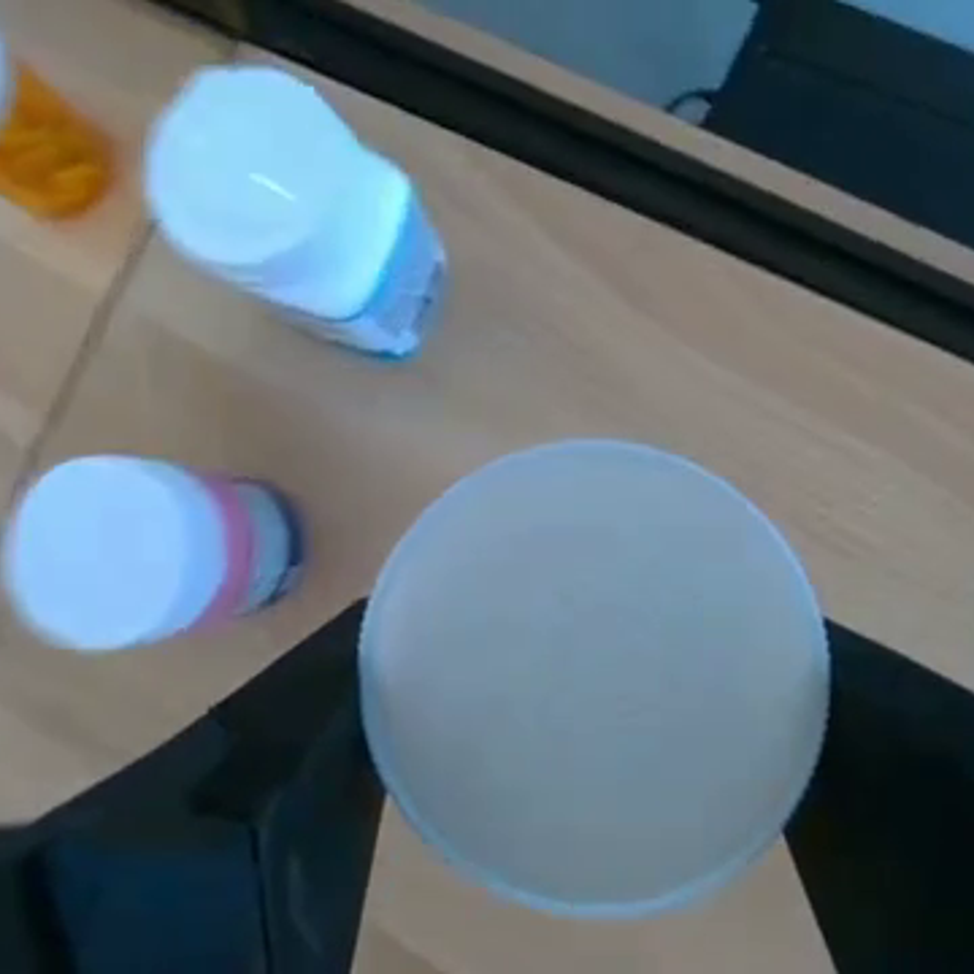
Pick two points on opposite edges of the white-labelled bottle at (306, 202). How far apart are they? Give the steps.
Physical span ~ 3.5 cm
Endpoints: (254, 290), (350, 130)
Apparent span = sqrt((350 - 254)**2 + (290 - 130)**2) = 187 px
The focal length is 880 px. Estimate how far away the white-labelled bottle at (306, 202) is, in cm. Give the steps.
Distance from the camera = focal length * physical span / apparent span = 880 * 3.5 / 187 = 16.5 cm
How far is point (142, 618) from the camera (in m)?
0.166
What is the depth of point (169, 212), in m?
0.160
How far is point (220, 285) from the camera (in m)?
0.247
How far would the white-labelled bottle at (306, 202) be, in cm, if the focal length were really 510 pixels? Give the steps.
Distance from the camera = focal length * physical span / apparent span = 510 * 3.5 / 187 = 9.5 cm
